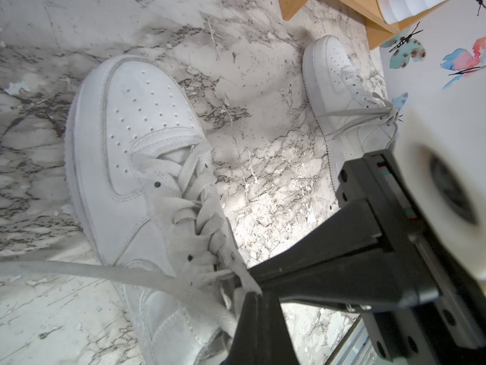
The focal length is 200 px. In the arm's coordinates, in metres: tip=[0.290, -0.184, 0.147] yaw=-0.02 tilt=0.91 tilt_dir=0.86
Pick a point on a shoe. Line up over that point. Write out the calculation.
Shoe: at (142, 180)
Spot straight below the gripper: (237, 292)
Error right in the picture ≈ -0.041 m
Error up in the picture ≈ 0.060 m
Picture right, in the arm's axes = (cos(yaw), sin(yaw)) = (cos(-0.02), sin(-0.02)) = (1.000, -0.020)
Picture up, in the arm's axes = (-sin(yaw), cos(yaw)) = (0.020, 1.000)
Move = error right × picture right + error up × picture up = -0.041 × (1.000, -0.020) + 0.060 × (0.020, 1.000) = (-0.040, 0.061) m
New position = tip + move = (0.290, -0.184) + (-0.040, 0.061) = (0.250, -0.123) m
Distance to move = √((-0.040)² + 0.061²) = 0.073 m
Lined up to begin with (within 0.02 m)? 0.073 ≥ 0.02, so no
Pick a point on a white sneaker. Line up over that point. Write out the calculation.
White sneaker: at (358, 126)
Spot straight below the gripper: (237, 292)
Error right in the picture ≈ 0.246 m
Error up in the picture ≈ 0.177 m
Picture right, in the arm's axes = (cos(yaw), sin(yaw)) = (cos(-0.02), sin(-0.02)) = (1.000, -0.020)
Picture up, in the arm's axes = (-sin(yaw), cos(yaw)) = (0.020, 1.000)
Move = error right × picture right + error up × picture up = 0.246 × (1.000, -0.020) + 0.177 × (0.020, 1.000) = (0.250, 0.172) m
New position = tip + move = (0.290, -0.184) + (0.250, 0.172) = (0.540, -0.012) m
Distance to move = √(0.250² + 0.172²) = 0.303 m
Lined up to begin with (within 0.02 m)? 0.303 ≥ 0.02, so no
